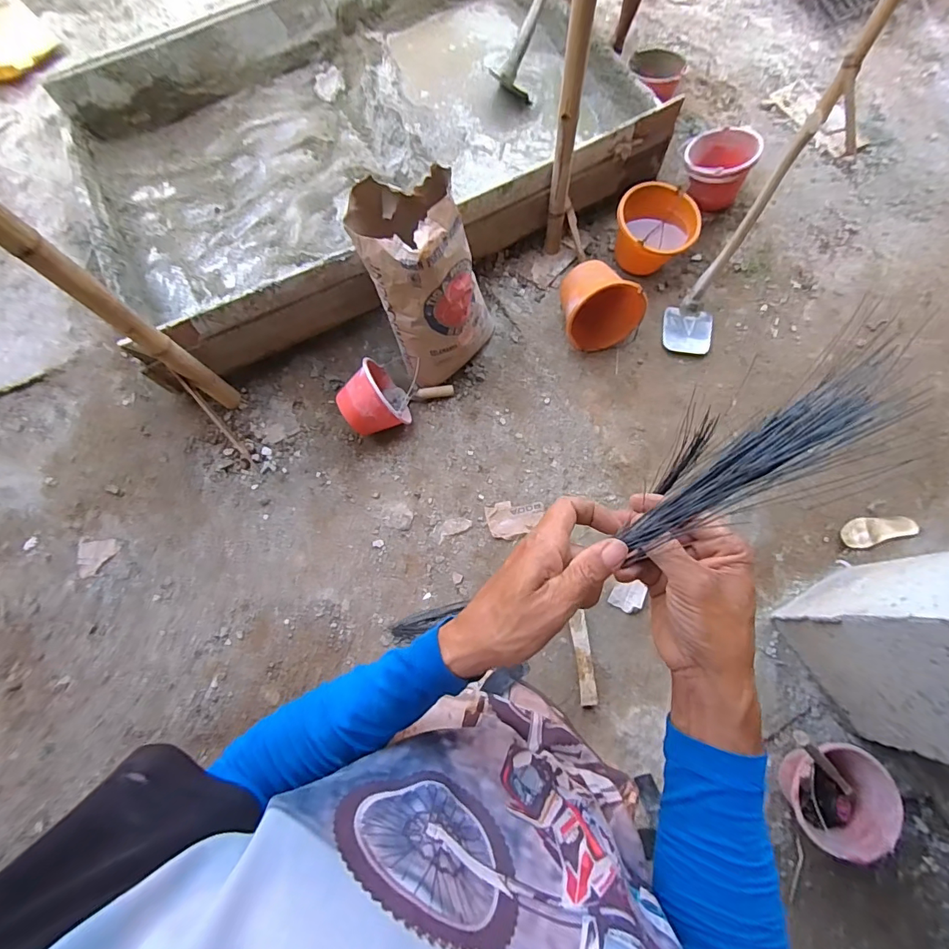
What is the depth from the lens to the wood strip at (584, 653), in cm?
129.8
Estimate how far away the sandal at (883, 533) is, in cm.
138.5
